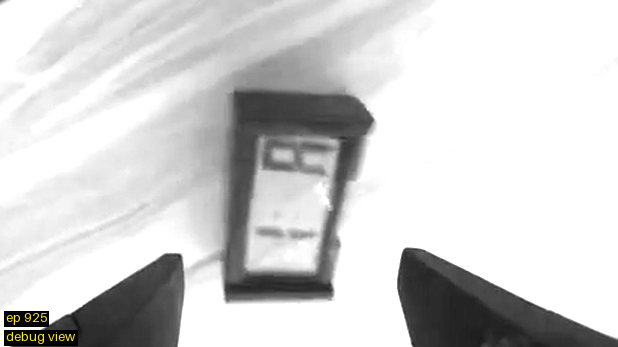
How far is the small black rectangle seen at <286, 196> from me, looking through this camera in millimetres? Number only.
132
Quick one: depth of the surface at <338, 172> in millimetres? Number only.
131
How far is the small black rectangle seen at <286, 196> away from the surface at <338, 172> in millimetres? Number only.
15
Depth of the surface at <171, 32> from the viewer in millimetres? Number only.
119
